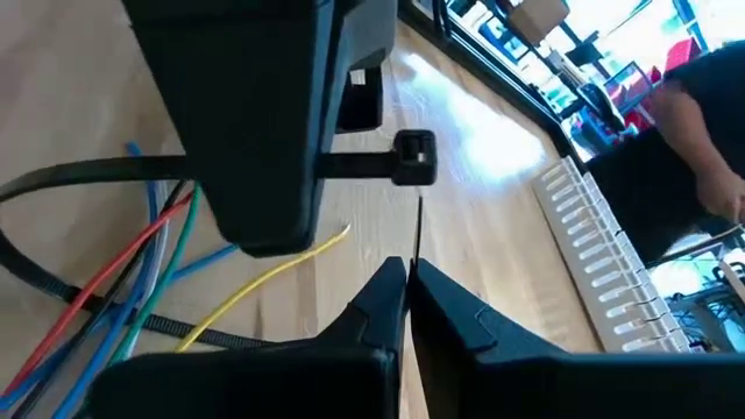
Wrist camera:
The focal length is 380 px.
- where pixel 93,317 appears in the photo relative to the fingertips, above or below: below
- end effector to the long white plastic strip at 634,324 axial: 16.1 cm
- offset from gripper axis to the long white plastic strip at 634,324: 20.5 cm right, 14.0 cm down
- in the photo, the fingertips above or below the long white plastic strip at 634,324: above
